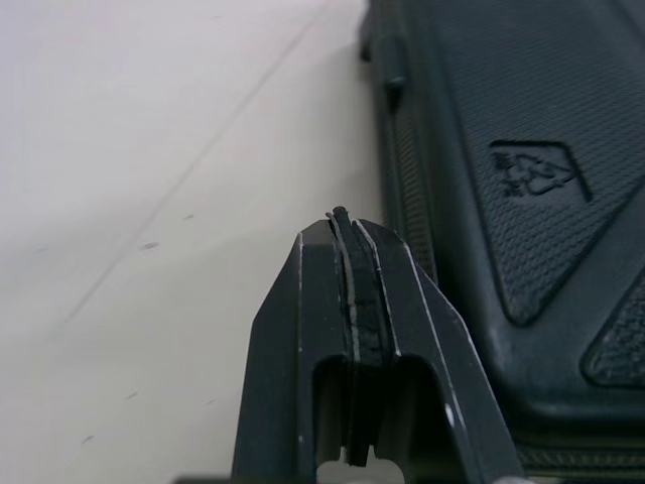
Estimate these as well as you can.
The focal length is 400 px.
Q: The point at <415, 295> or the point at <519, 191>: which one is farther away from the camera?
A: point at <519, 191>
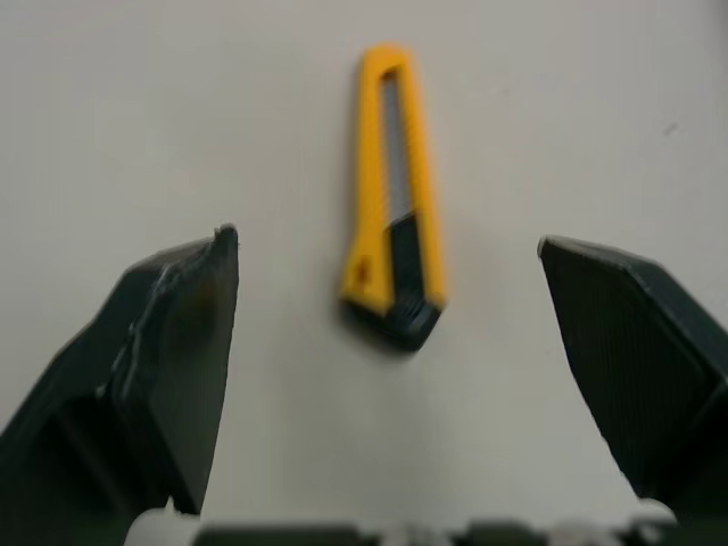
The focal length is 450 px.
Q: The point at <352, 366> or the point at <141, 305>: which one is farther away from the camera?
A: point at <352, 366>
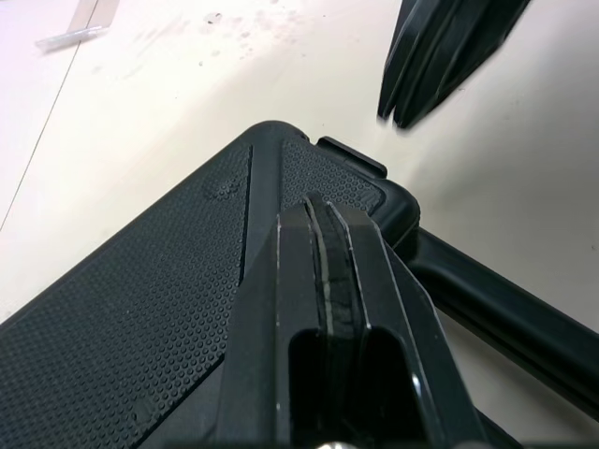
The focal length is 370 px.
Q: The point at <587, 331> or the point at <279, 76>: which one is farther away from the camera?
A: point at <279, 76>
